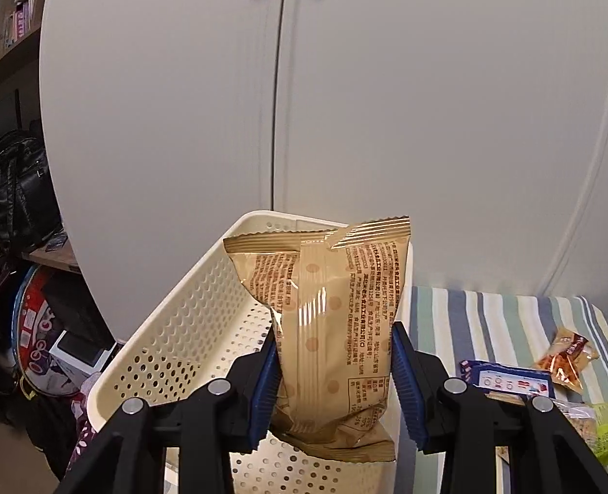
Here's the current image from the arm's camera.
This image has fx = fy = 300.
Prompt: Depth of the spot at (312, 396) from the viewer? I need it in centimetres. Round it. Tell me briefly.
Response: The depth at the spot at (312, 396) is 10 centimeters.

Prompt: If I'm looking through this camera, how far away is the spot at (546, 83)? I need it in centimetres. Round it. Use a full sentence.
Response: Seen from the camera, the spot at (546, 83) lies at a depth of 22 centimeters.

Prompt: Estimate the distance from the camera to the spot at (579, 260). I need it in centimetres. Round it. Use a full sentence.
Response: The distance from the camera to the spot at (579, 260) comes out to 33 centimeters.

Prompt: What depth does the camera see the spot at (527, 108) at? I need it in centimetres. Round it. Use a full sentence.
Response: Seen from the camera, the spot at (527, 108) lies at a depth of 25 centimeters.

